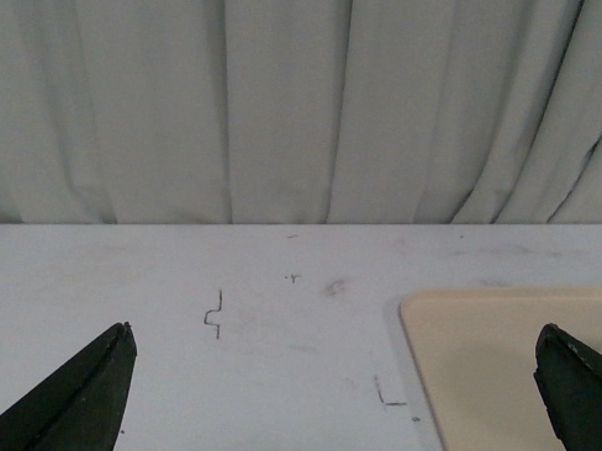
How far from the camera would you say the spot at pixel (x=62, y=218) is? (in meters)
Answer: It's 0.605 meters away.
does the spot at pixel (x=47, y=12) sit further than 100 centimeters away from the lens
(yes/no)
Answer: No
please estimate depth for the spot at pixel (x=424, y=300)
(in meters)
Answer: I'd estimate 0.508 meters.
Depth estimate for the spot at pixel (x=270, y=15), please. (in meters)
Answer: The spot at pixel (x=270, y=15) sits about 0.461 meters away.
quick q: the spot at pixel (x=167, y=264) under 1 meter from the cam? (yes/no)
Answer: Yes
